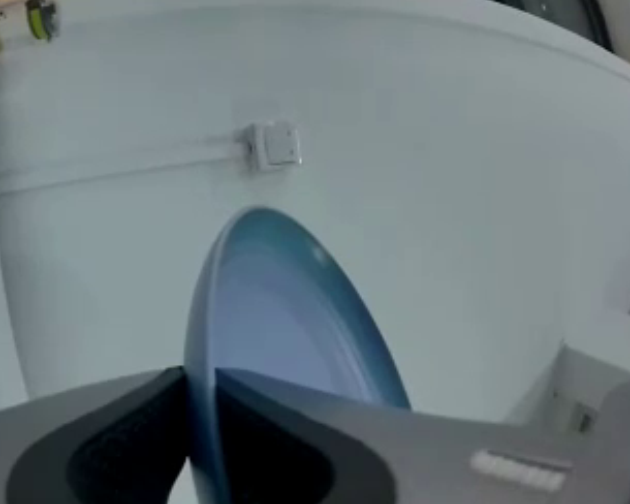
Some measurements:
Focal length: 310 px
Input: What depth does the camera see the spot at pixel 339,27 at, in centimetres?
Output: 59.7cm or so.
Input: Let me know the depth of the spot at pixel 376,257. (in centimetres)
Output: Estimated at 71.4cm.
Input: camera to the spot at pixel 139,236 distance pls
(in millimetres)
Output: Looks like 476mm.
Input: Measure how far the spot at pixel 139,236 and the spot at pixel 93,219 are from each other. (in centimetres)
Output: Straight line: 8.7cm.
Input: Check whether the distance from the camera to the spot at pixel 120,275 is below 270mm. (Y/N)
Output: N
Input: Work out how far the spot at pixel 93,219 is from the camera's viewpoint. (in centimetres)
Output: Somewhere near 43.2cm.
